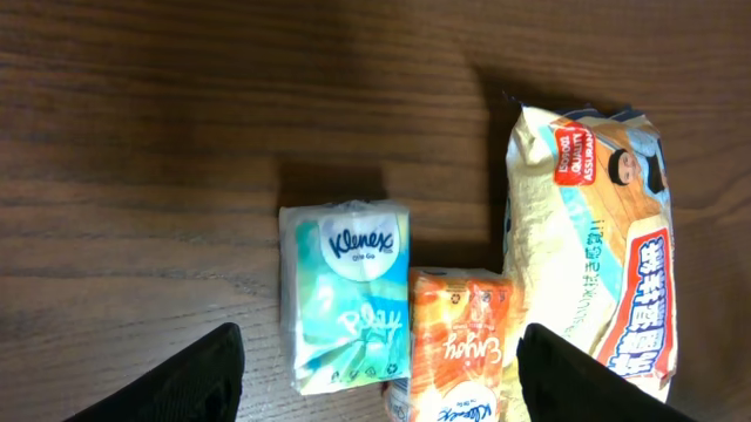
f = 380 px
**how far do I still have to push forward to be even with the teal packet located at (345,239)
Give it in inches.**
2.2 in from the fingertips.

**Determine the left-right offset of the teal packet from the fingertips. Give it in inches.**
Estimate: 0.5 in to the left.

